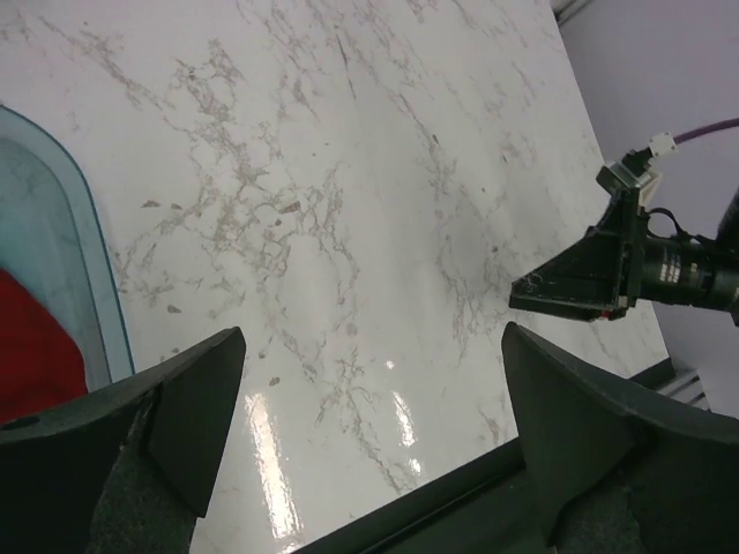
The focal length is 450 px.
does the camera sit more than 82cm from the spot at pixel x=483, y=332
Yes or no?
no

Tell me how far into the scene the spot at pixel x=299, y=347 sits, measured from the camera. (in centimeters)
41.7cm

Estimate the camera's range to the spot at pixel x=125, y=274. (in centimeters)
35.5cm

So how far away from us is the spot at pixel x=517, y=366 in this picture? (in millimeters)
132mm

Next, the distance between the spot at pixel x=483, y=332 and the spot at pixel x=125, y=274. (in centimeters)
38.5cm

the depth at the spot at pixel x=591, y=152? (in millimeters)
794mm

